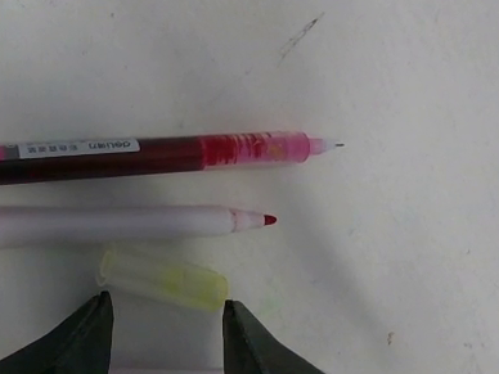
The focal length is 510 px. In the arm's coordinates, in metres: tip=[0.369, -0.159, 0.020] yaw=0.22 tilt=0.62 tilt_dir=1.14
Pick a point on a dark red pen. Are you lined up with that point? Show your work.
Dark red pen: at (112, 160)
Spot straight below the gripper: (156, 294)
Gap right in the picture ≈ -0.013 m
Gap up in the picture ≈ 0.045 m
Picture right, in the arm's axes = (cos(yaw), sin(yaw)) = (cos(0.22), sin(0.22)) = (0.976, 0.218)
Picture up, in the arm's axes = (-sin(yaw), cos(yaw)) = (-0.218, 0.976)
Move = gap right * picture right + gap up * picture up = -0.013 * (0.976, 0.218) + 0.045 * (-0.218, 0.976) = (-0.022, 0.041) m
Goal = tip + move = (0.369, -0.159) + (-0.022, 0.041) = (0.347, -0.118) m
Length of the move = sqrt((-0.022)^2 + 0.041^2) = 0.047 m
Lined up (within 0.02 m)? 0.047 >= 0.02, so no
